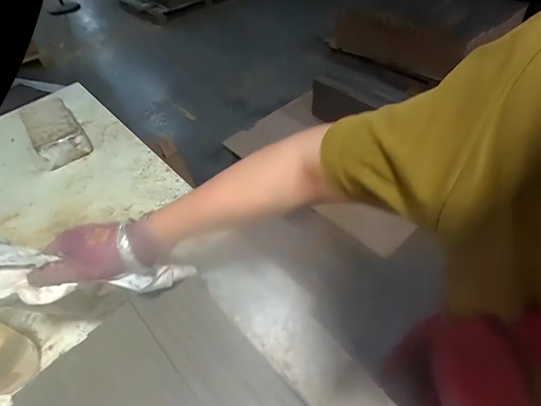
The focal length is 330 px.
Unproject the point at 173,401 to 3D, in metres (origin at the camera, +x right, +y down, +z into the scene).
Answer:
(-0.104, 0.213, 0.354)

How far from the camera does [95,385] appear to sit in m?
0.373

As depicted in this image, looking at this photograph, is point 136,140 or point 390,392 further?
point 136,140

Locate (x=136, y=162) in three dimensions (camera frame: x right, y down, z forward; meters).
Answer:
(-0.308, -0.094, 0.765)

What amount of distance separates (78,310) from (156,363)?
0.228m

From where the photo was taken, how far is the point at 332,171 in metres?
0.294

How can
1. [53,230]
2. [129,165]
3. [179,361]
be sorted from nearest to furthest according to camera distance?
1. [179,361]
2. [53,230]
3. [129,165]

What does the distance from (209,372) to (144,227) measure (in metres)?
0.179

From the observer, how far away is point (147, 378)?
37.2cm

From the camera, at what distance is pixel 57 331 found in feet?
1.663

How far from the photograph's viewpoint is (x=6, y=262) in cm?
33.9

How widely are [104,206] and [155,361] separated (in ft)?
1.289

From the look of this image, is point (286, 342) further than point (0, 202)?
No

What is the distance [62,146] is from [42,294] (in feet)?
1.706

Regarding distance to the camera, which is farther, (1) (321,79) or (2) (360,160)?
(1) (321,79)

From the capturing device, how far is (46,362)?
475mm

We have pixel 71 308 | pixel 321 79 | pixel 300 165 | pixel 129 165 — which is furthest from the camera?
pixel 321 79

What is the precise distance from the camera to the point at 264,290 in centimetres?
48.8

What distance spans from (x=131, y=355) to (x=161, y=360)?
0.125ft

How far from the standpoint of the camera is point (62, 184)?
74.8 cm

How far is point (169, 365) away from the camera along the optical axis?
37.7 centimetres

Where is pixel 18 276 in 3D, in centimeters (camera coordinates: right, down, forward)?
(-26.7, 7.8, 35.2)
